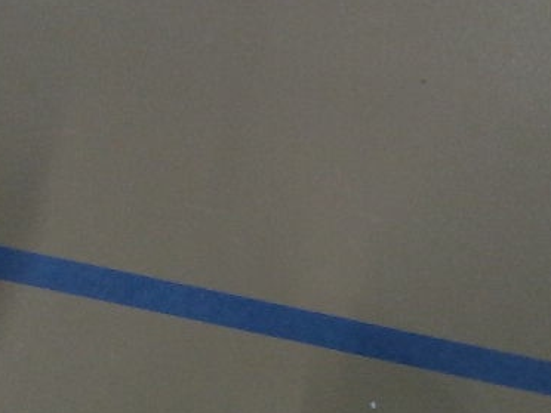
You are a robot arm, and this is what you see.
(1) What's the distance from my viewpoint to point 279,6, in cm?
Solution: 21.5
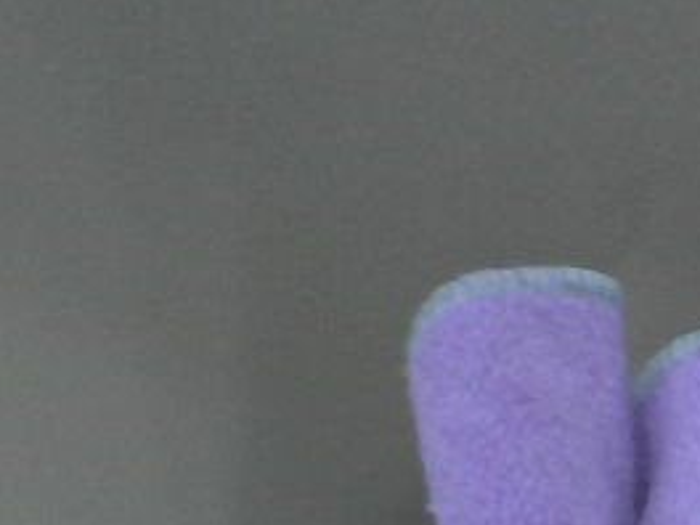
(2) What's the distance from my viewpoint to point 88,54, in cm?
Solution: 27.3
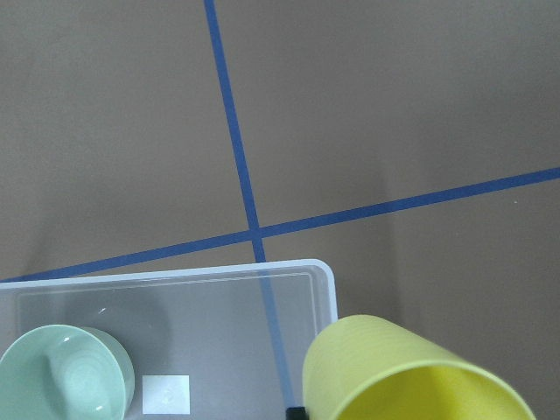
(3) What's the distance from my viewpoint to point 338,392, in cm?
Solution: 15.1
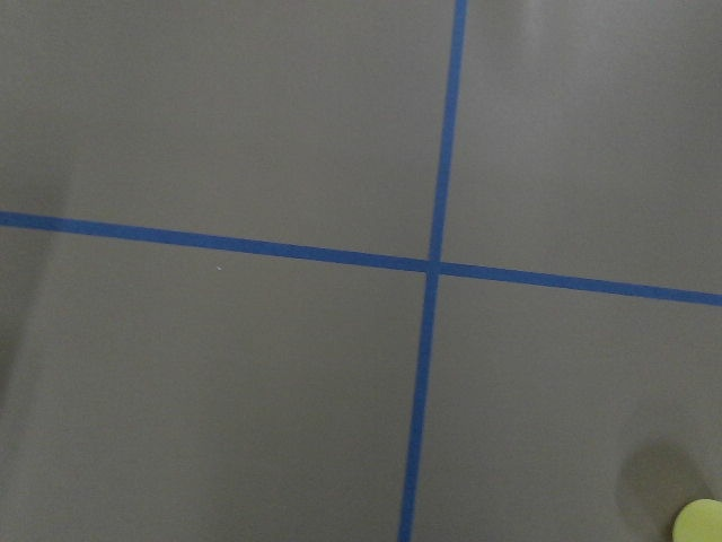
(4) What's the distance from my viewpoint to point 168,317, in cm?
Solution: 36.7
